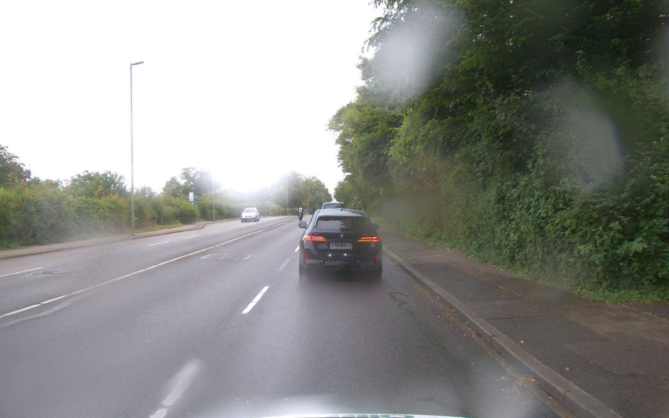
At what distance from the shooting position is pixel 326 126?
58.1 m

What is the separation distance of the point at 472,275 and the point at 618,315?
15.8 ft

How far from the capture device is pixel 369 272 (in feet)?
38.6

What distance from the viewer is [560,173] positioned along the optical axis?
1004 cm

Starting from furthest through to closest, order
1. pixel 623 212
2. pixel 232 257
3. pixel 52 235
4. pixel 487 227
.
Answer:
pixel 52 235 → pixel 232 257 → pixel 487 227 → pixel 623 212

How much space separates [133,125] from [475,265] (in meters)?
26.6

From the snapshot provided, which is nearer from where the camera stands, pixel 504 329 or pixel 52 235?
pixel 504 329

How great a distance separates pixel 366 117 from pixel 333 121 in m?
27.8

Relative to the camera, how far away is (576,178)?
31.3ft

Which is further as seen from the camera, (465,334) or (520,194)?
(520,194)

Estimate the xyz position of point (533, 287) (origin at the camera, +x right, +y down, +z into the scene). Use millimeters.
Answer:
(3353, 1354, 9747)

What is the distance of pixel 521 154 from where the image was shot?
11.1m

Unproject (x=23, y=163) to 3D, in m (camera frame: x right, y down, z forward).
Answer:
(-16.35, -2.08, 29.05)

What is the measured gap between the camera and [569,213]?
30.5ft

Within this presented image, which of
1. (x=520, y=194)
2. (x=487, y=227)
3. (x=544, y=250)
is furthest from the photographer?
(x=487, y=227)

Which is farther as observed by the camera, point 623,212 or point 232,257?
point 232,257

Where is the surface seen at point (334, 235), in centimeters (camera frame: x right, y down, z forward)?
(-12, 59, 1164)

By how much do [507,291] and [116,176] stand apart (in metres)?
44.6

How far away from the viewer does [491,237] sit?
44.2 ft

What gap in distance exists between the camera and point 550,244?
10260mm

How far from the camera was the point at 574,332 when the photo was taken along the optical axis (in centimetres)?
655

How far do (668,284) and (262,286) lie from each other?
23.4 feet

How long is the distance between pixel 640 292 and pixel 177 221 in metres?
47.0
